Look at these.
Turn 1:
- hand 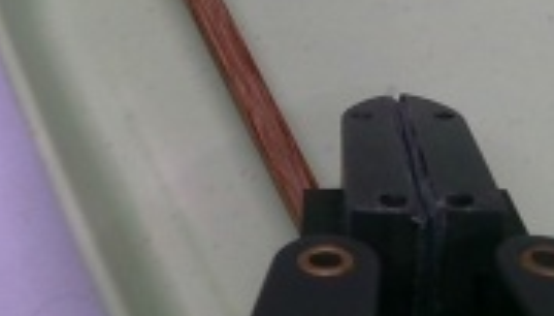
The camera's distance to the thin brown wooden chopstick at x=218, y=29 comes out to 5.0 in.
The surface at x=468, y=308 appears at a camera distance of 3.0 in.
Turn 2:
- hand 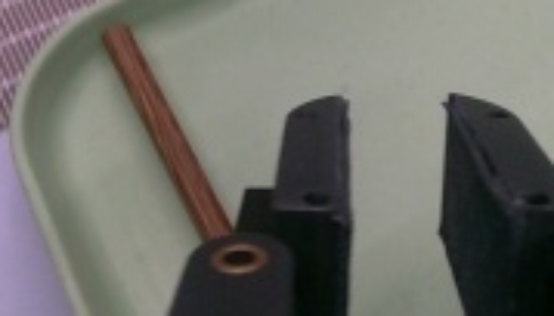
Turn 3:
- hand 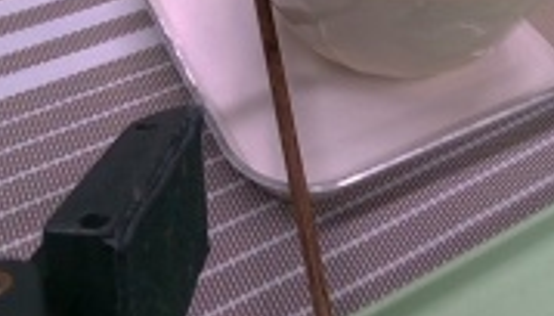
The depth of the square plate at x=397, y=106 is 9.6 in.
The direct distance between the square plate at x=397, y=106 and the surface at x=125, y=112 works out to 3.9 in.
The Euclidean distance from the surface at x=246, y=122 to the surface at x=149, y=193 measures 6.4 in.
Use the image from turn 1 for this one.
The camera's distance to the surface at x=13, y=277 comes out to 4.6 in.
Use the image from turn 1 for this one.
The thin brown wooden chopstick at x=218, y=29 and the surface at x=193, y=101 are 0.6 in apart.
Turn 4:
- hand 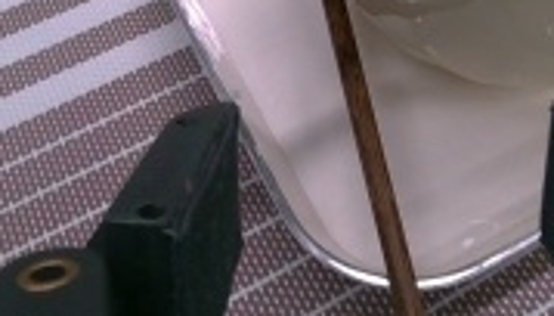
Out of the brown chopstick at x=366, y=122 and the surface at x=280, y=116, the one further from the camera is the surface at x=280, y=116.
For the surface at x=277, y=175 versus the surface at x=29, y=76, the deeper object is the surface at x=29, y=76.
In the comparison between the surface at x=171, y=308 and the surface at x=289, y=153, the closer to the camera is the surface at x=171, y=308.
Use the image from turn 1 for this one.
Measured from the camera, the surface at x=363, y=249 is 2.8 in away.
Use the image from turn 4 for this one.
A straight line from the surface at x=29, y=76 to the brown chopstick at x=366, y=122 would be 4.1 in long.
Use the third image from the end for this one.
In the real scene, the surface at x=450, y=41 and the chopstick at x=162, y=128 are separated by 2.9 in, point to point.
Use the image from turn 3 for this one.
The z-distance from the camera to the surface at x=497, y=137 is 9.3 in.
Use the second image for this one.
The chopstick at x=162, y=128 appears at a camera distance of 6.1 in.
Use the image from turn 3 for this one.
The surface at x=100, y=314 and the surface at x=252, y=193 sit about 6.1 in from each other.
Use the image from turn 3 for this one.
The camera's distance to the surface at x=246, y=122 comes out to 9.5 in.
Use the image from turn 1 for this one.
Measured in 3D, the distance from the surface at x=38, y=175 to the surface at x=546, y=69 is 3.7 in.
